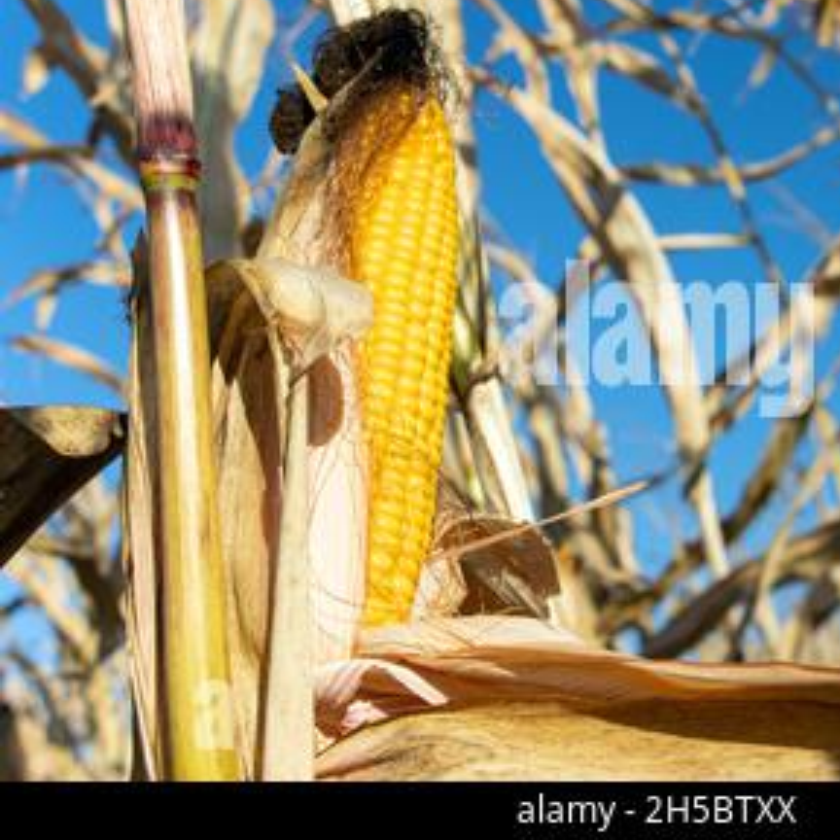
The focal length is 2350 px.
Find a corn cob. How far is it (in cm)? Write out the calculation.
Location: (401, 328)
Edges: (401, 619), (406, 88)
Apparent size = sqrt((406 - 401)^2 + (619 - 88)^2) = 531 px
Real size: about 17.5 cm
Distance from the camera = focal length * real size / apparent size = 2350 * 17.5 / 531 = 77.4 cm
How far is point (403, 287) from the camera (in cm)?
77.2
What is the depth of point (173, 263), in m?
0.625
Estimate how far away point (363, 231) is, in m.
0.776
